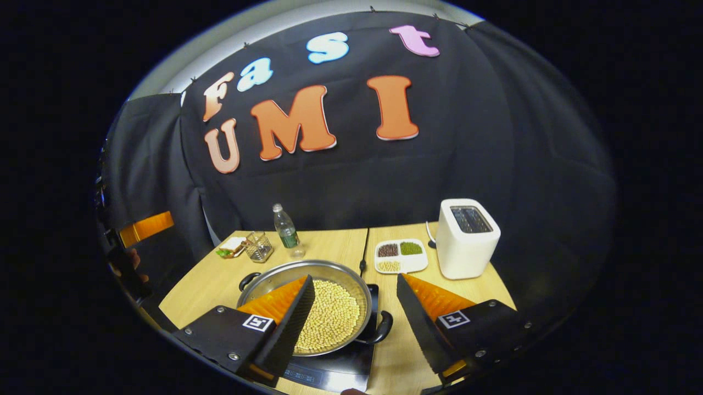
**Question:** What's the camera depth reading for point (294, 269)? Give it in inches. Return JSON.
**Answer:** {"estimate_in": 14.5}

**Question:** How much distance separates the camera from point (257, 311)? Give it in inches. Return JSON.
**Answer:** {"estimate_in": 3.1}

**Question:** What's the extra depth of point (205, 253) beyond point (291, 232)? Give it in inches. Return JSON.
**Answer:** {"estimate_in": 15.0}

